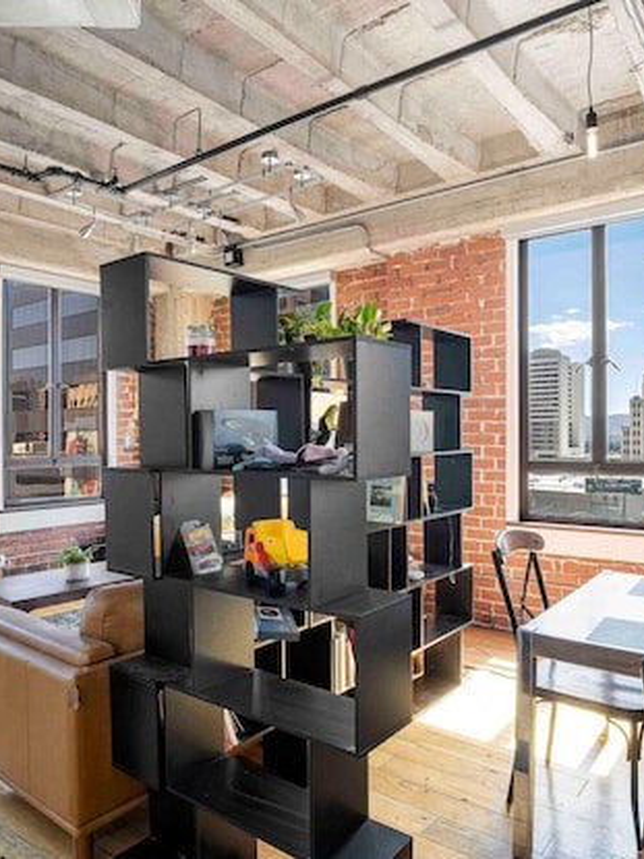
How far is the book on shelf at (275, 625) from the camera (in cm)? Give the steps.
Edges: (254, 625), (301, 625)
Real span ~ 18.7 cm
Span in the image = 301 - 254 = 47 px
Focal length ~ 660 px
Distance from the camera = focal length * real span / span in the image = 660 * 18.7 / 47 = 262.6 cm
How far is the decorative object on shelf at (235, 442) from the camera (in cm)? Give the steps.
Edges: (193, 439), (278, 439)
Real span ~ 27.7 cm
Span in the image = 278 - 193 = 85 px
Distance from the camera = focal length * real span / span in the image = 660 * 27.7 / 85 = 215.1 cm
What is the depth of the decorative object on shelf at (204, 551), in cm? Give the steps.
Edges: (193, 519), (209, 574)
Real span ~ 19.3 cm
Span in the image = sqrt((209 - 193)**2 + (574 - 519)**2) = 57 px
Distance from the camera = focal length * real span / span in the image = 660 * 19.3 / 57 = 223.5 cm
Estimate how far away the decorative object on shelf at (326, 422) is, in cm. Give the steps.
Edges: (334, 404), (320, 445)
Real span ~ 18.0 cm
Span in the image = sqrt((334 - 320)**2 + (445 - 404)**2) = 43 px
Distance from the camera = focal length * real span / span in the image = 660 * 18.0 / 43 = 276.3 cm
